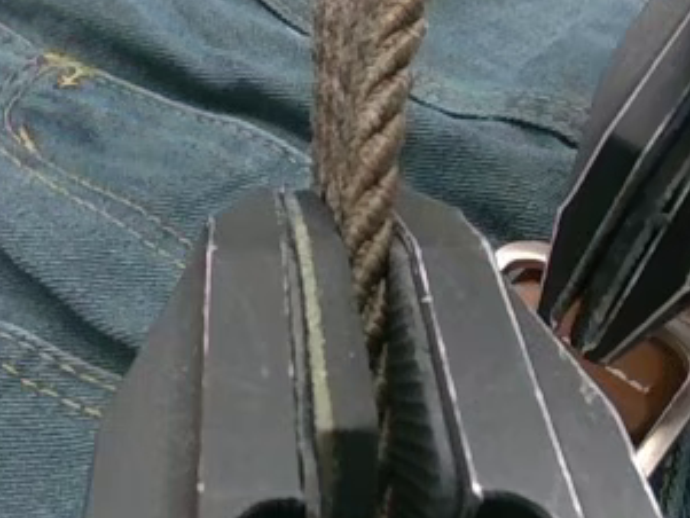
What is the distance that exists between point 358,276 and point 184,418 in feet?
0.064

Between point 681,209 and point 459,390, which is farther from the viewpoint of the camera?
point 681,209

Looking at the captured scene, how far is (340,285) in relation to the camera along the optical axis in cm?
7.3

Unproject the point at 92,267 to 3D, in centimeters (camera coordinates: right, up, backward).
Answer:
(-5.3, -0.2, -18.8)

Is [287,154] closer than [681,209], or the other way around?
[681,209]

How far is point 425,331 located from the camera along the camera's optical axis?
69 mm

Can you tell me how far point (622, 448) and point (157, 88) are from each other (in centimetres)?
19.8

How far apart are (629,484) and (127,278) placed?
13.9cm

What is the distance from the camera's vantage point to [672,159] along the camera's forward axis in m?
0.141

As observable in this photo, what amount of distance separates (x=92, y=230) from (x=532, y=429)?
150 millimetres

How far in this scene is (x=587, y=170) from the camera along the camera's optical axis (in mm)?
143

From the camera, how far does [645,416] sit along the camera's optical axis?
0.163 m

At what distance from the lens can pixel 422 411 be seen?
0.213 ft

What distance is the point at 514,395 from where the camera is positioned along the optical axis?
2.57 inches

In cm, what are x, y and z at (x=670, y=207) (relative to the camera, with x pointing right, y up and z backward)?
(4.8, 0.8, -13.8)

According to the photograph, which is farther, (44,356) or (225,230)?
(44,356)

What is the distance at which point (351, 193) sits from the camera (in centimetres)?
7.8

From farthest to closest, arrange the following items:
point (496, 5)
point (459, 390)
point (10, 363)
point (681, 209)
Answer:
point (496, 5)
point (10, 363)
point (681, 209)
point (459, 390)

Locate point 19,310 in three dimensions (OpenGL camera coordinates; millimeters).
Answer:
(-67, -10, -183)

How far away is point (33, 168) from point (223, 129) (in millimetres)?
47

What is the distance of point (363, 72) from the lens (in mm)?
80

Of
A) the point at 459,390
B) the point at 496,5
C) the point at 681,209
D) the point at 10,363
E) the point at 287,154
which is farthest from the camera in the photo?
the point at 496,5
